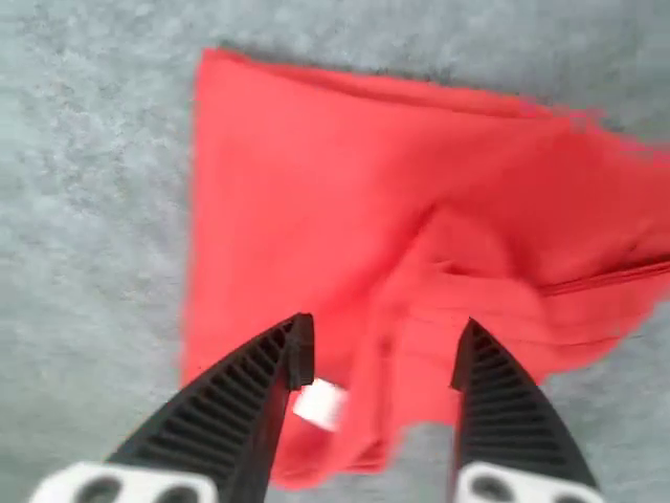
pixel (374,363) distance to camera = 204mm
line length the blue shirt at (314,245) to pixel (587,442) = Blue shirt not visible
sensor-to-red shirt at (315,210) distance = 187mm
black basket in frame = No
distance from pixel (628,268) to pixel (313,485) = 172mm
